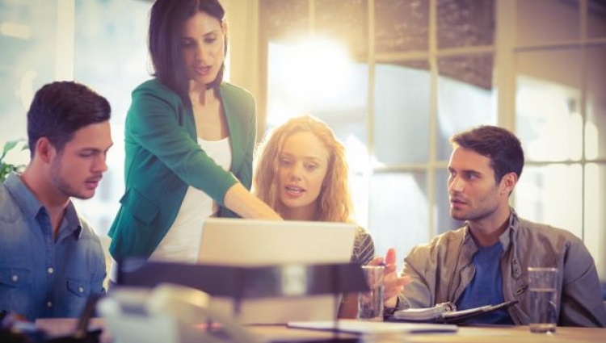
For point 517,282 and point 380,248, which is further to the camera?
point 380,248

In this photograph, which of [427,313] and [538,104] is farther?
[538,104]

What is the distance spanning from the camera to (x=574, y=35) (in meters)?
4.18

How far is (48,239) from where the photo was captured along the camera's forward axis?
258cm

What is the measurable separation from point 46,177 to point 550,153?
2.48 meters

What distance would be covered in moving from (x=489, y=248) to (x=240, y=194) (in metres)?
0.94

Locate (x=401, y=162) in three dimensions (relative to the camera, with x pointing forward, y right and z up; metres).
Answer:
(4.45, 0.49, 0.04)

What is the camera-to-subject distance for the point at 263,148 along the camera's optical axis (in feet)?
11.8

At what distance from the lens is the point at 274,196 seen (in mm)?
3494

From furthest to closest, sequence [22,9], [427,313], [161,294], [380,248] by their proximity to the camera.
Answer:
[380,248] → [22,9] → [427,313] → [161,294]

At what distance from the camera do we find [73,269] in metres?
2.63

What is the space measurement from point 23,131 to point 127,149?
0.55m

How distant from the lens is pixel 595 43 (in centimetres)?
413

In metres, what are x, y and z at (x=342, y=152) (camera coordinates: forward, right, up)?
(3.56, 0.16, 0.08)

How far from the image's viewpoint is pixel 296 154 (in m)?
3.48

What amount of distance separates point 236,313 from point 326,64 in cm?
317

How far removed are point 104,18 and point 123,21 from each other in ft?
0.30

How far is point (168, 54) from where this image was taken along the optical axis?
3.44 m

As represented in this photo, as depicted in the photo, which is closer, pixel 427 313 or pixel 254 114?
pixel 427 313

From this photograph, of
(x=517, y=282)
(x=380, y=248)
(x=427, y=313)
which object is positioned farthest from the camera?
(x=380, y=248)

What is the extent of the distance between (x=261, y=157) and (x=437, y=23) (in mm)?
1328

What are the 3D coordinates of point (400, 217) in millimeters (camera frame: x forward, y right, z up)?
(4445, 482, -228)

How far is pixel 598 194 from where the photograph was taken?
4.09 meters
